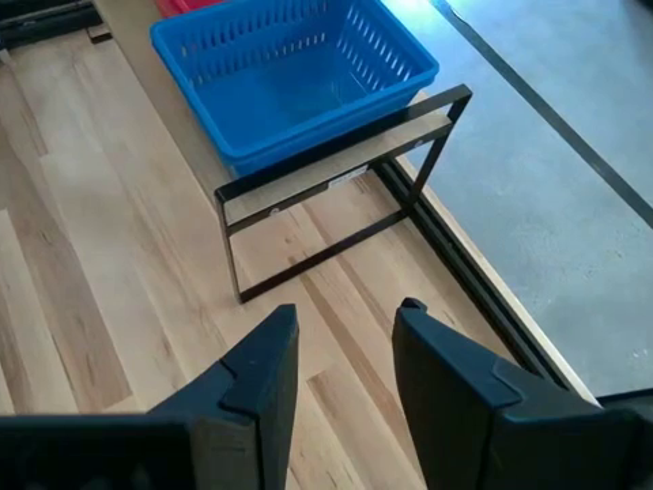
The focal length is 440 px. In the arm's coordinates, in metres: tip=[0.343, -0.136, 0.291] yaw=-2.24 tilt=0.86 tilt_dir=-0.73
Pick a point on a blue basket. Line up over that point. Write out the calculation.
Blue basket: pixel (293, 68)
Going straight down, the gripper lands at: (295, 439)
Error right in the image ≈ -0.015 m
Error up in the image ≈ 0.252 m
Image right, in the arm's axes = (cos(yaw), sin(yaw)) = (cos(-2.24), sin(-2.24)) = (-0.620, -0.784)
Image up, in the arm's axes = (-sin(yaw), cos(yaw)) = (0.784, -0.620)
Move = error right · image right + error up · image up = -0.015 · (-0.620, -0.784) + 0.252 · (0.784, -0.620) = (0.207, -0.144) m
Goal = tip + move = (0.343, -0.136) + (0.207, -0.144) = (0.550, -0.280) m
Length of the move = √(0.207² + (-0.144)²) = 0.252 m
Lined up before the move (within 0.02 m)? 0.252 ≥ 0.02, so no
